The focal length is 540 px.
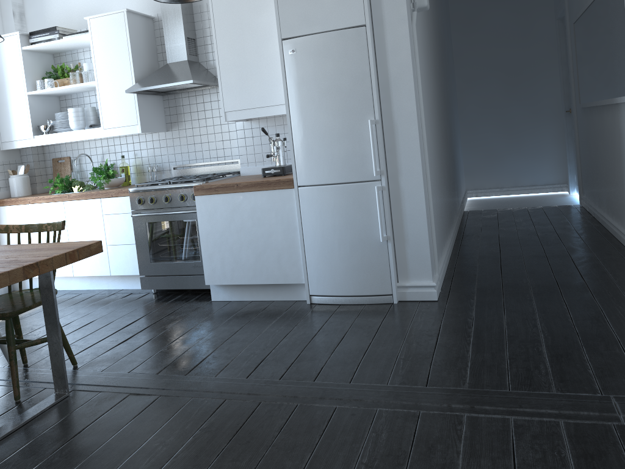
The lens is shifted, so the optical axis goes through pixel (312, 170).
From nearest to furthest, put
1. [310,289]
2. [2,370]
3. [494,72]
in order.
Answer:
[2,370]
[310,289]
[494,72]

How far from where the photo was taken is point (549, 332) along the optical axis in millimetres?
2784

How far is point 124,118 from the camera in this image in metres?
4.59

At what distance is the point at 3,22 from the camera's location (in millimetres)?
5215

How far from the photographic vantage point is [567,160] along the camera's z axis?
7.25m

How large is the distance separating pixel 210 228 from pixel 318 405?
1.88m

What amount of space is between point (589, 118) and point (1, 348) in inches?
215

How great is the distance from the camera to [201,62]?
15.6ft

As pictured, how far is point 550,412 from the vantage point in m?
2.04

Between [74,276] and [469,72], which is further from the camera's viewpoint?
[469,72]

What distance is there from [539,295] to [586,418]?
1473 millimetres

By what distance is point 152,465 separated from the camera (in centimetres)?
198

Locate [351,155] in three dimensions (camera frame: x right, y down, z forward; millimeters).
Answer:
(252, -97, 3498)

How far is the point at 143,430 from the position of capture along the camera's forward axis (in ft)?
7.34

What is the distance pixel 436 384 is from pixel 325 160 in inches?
63.9

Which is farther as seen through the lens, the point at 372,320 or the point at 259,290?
the point at 259,290

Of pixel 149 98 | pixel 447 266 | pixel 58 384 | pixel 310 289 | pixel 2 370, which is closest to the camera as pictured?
pixel 58 384

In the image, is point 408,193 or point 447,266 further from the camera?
point 447,266

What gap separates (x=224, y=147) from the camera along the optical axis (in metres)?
4.74

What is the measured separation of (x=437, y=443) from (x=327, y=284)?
176 centimetres

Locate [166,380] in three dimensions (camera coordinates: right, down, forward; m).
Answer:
(-0.73, 1.05, 2.69)

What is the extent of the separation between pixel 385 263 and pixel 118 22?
299 centimetres

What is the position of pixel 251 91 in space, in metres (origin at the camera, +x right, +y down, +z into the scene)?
(-0.46, -0.59, 4.04)
